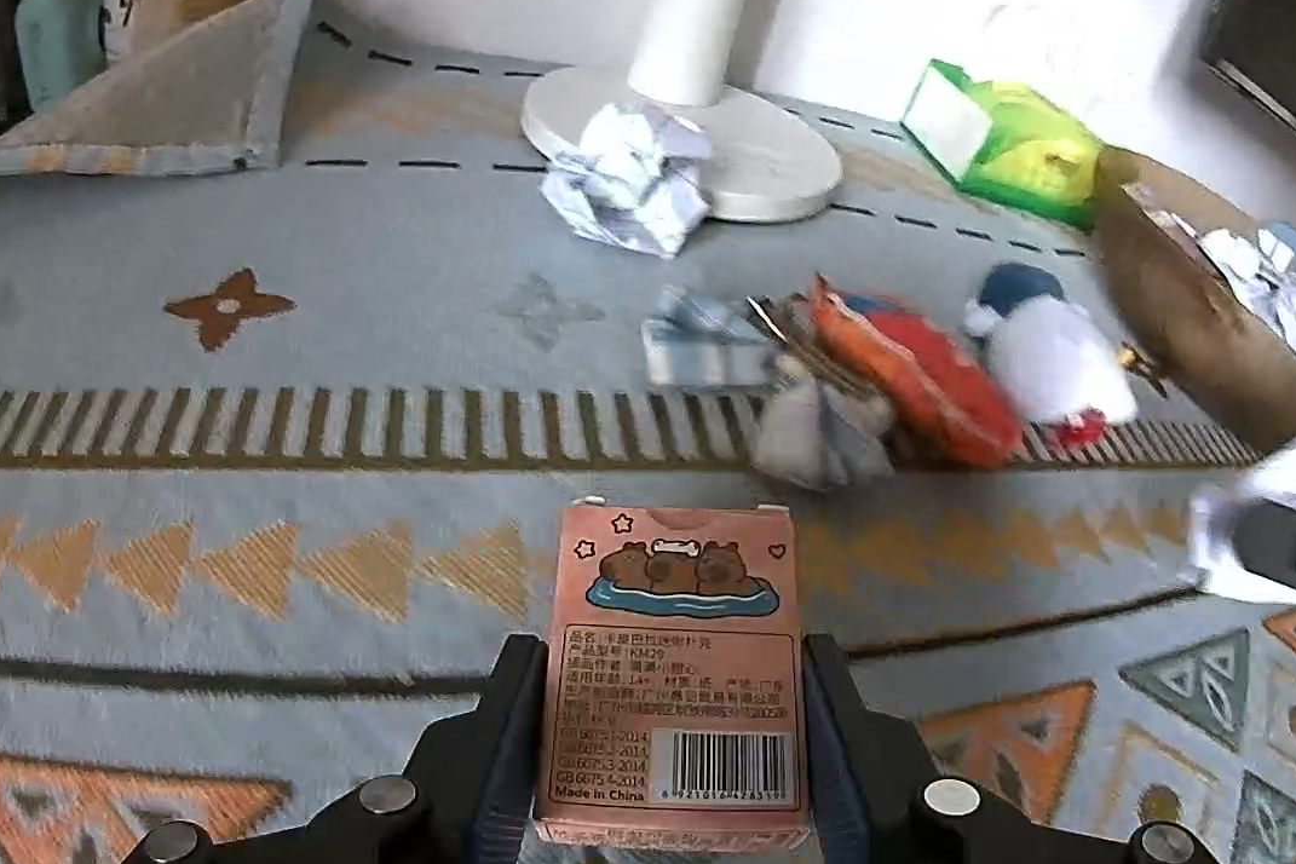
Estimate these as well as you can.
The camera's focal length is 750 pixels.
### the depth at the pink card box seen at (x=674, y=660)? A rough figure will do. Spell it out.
one hundred seven millimetres

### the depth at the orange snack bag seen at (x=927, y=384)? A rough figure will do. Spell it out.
two hundred eight millimetres

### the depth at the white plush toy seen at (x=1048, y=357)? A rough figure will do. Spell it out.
two hundred thirty-three millimetres

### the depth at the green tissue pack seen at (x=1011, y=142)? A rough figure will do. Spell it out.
three hundred seventy-four millimetres

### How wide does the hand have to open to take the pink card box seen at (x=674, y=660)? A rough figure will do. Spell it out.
thirty-seven millimetres

